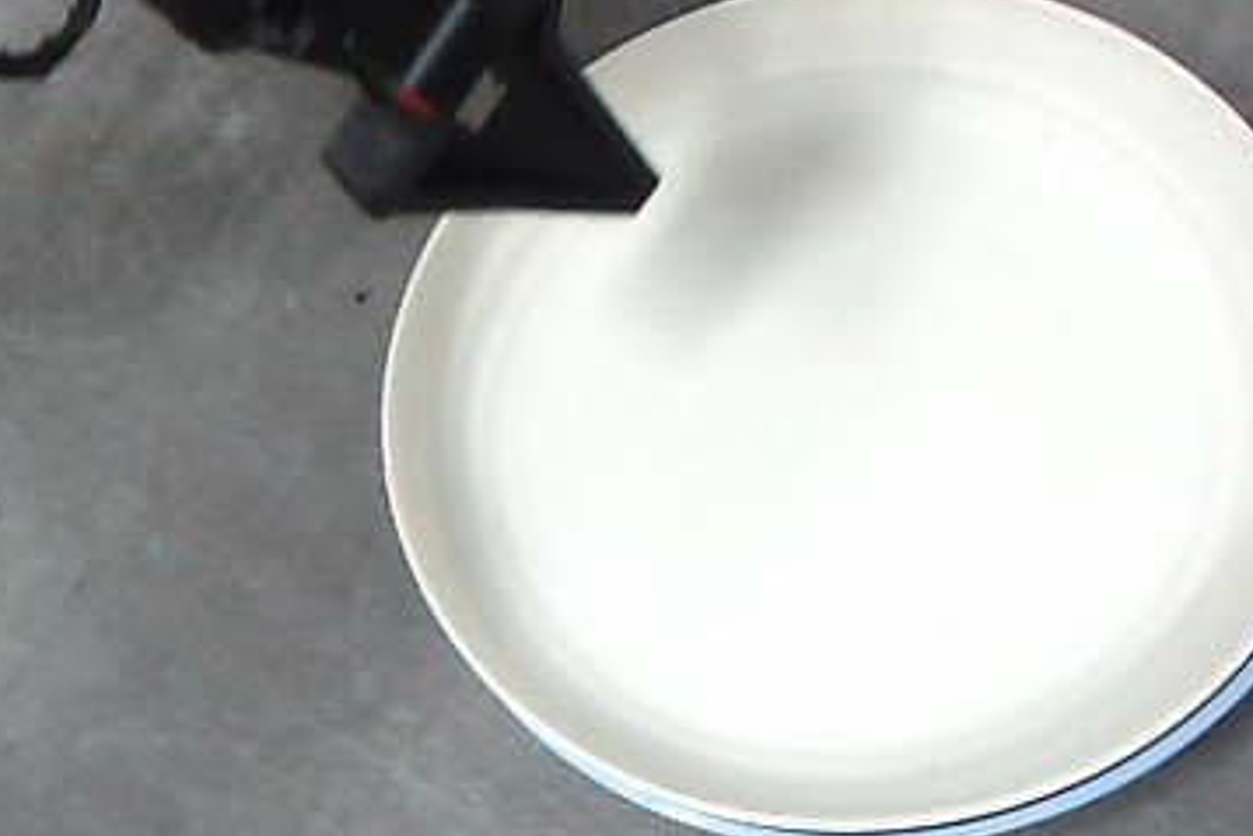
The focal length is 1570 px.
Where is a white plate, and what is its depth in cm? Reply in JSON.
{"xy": [873, 487], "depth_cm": 36.5}
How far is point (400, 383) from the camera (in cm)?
39.7
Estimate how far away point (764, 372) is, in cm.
38.2
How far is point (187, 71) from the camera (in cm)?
47.8
